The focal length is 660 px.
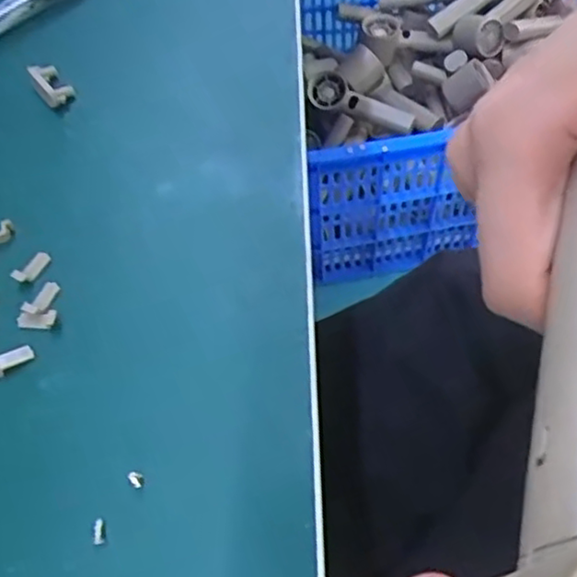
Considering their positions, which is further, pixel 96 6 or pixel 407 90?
pixel 407 90

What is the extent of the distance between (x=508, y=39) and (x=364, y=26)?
8.44 inches

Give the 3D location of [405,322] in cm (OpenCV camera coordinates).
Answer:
(5.8, 1.7, 32.1)

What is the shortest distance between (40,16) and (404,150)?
551 mm

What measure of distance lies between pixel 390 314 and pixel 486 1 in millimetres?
789

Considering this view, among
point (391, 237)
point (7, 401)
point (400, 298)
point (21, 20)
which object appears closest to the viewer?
point (7, 401)

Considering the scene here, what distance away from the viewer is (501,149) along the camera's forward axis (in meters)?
0.156

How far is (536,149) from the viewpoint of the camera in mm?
154

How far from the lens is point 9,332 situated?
202 mm

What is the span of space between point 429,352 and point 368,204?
0.598 m

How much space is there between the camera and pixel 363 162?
78.7 cm

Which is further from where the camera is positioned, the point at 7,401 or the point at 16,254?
the point at 16,254

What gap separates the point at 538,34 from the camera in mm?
907

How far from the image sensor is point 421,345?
1.018 ft

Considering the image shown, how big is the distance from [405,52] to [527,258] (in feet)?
3.011

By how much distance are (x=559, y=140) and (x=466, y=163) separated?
0.090 ft

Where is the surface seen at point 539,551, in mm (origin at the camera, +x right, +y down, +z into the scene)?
(42, 44, 107)

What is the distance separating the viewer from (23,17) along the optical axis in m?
0.261

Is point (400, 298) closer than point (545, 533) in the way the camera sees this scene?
No

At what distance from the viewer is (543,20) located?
3.056 ft

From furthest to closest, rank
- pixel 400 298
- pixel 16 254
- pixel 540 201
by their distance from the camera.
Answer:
pixel 400 298, pixel 16 254, pixel 540 201

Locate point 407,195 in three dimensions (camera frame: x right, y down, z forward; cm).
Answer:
(15.9, -12.4, 86.8)

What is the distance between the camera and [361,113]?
93.8 cm
